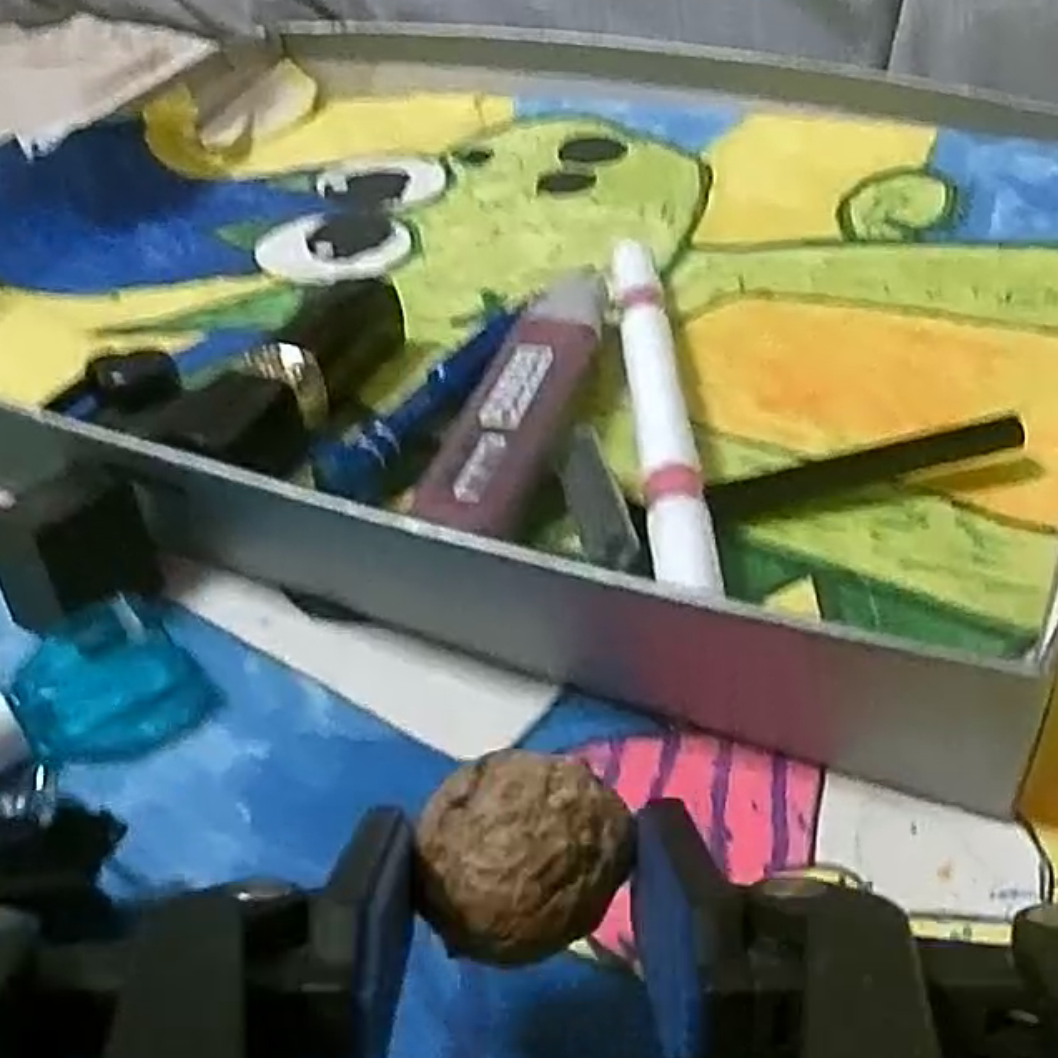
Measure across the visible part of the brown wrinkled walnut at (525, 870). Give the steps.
True size ≈ 2.4 cm
Endpoints: (525, 751), (525, 964)
Apparent size = 964 − 751 = 213 px
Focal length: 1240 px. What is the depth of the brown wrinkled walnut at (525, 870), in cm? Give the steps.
Depth = focal length × true size ÷ apparent size = 1240 × 2.4 ÷ 213 = 14.0 cm
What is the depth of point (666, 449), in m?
0.253
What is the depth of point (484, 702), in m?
0.230
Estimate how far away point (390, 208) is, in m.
0.393
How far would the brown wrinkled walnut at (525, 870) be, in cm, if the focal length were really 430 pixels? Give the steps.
Depth = focal length × true size ÷ apparent size = 430 × 2.4 ÷ 213 = 4.8 cm
